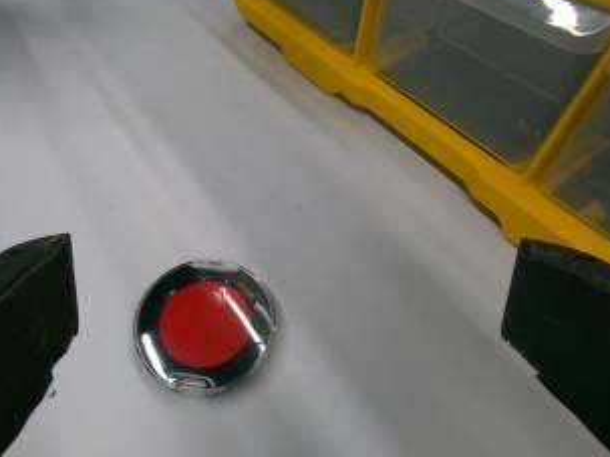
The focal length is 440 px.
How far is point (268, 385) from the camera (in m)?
0.181
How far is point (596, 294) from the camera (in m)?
0.067
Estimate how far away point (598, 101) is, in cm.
17.1
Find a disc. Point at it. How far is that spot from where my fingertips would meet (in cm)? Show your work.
Where the fingertips would meet: pixel (279, 240), depth ≈ 11.2 cm
Disc: pixel (208, 325), depth ≈ 19.1 cm
Forward = object depth - fingertip depth = 19.1 - 11.2 = 7.9 cm
Right of the fingertips ≈ -2.5 cm
Down from the fingertips ≈ 4.1 cm
Straight-line distance = sqrt(forward^2 + right^2 + down^2) = sqrt(7.9^2 + (-2.5)^2 + 4.1^2) = 9.2 cm
